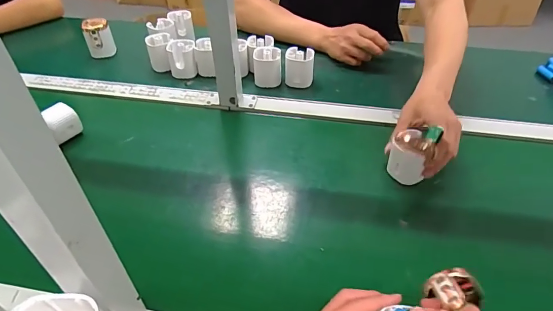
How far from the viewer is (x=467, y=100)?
2.672ft

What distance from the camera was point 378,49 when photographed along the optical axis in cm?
78.4

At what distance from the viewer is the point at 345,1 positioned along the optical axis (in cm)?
97.0

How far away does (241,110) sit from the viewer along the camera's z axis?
2.402 feet

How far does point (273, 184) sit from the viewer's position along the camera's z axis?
58.3 cm

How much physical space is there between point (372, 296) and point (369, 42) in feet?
1.875

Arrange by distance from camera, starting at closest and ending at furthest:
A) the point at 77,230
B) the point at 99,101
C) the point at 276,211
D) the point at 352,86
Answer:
the point at 77,230 → the point at 276,211 → the point at 99,101 → the point at 352,86

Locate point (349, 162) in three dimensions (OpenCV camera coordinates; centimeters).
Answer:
(12.2, 1.1, 62.5)

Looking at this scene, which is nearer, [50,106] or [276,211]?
[276,211]

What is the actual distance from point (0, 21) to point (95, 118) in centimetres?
40.7

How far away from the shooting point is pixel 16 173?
229mm

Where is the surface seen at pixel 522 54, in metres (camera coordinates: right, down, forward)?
(0.570, -0.234, 0.867)

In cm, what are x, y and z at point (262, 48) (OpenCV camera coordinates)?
(-2.8, -21.6, 76.1)

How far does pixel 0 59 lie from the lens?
8.07 inches

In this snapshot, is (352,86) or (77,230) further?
(352,86)

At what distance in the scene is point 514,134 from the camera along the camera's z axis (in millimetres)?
694

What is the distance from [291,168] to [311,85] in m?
0.242

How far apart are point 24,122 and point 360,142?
20.65 inches

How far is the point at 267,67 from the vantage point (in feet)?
2.444

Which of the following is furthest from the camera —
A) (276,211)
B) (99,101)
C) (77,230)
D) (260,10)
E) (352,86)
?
(260,10)

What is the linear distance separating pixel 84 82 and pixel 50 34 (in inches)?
11.27

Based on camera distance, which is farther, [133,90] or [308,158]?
[133,90]

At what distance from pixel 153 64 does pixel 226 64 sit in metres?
0.241
